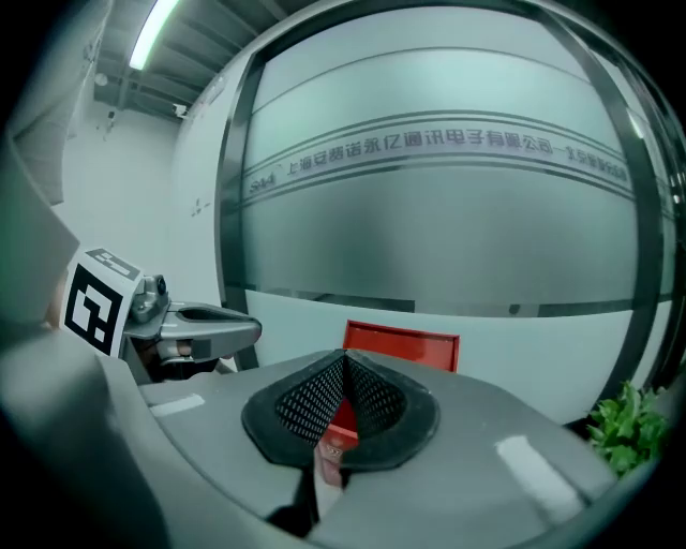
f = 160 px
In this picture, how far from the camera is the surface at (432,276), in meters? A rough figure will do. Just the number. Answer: 0.45
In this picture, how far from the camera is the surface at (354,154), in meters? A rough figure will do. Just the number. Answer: 0.49
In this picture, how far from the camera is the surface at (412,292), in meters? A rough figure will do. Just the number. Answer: 0.48
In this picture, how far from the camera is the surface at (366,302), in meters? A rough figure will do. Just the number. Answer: 0.54
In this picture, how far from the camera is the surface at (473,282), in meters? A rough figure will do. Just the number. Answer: 0.41
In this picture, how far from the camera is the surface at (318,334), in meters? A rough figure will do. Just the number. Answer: 0.63
